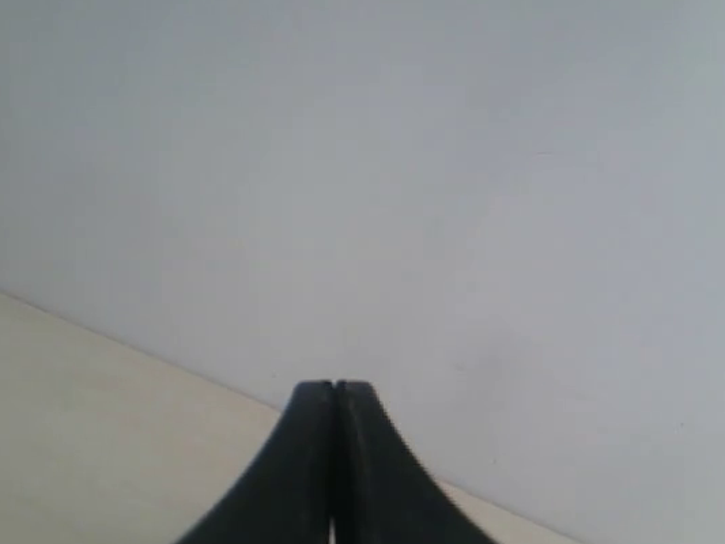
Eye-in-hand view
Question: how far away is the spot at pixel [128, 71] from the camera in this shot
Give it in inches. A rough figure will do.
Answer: 24

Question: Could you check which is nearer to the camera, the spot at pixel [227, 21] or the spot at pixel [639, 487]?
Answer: spot at pixel [227, 21]

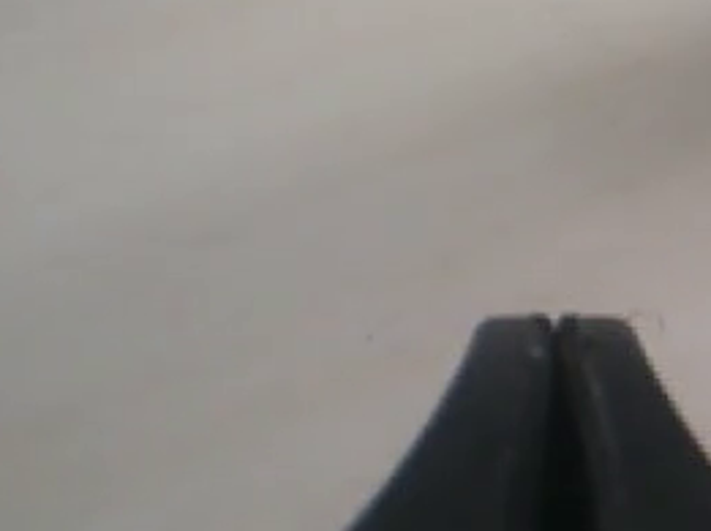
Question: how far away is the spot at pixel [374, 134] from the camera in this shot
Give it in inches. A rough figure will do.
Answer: 18

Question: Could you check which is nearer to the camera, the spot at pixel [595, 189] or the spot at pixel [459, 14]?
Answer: spot at pixel [595, 189]

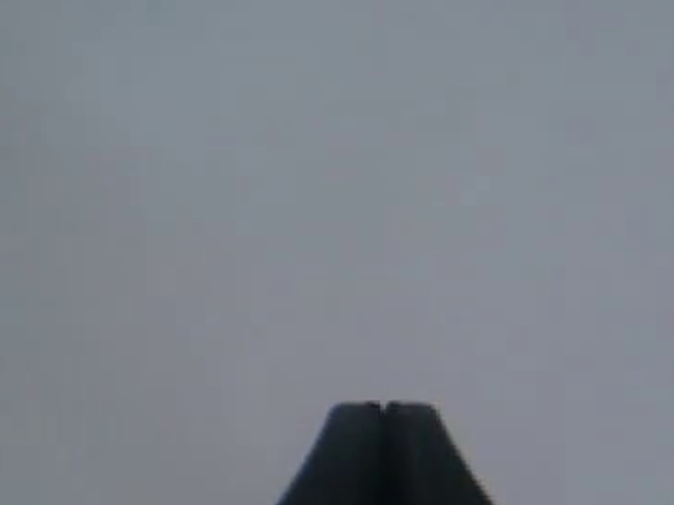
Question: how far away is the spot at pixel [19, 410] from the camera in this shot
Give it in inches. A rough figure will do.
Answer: 25

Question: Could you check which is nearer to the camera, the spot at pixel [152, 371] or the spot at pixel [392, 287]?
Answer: spot at pixel [392, 287]

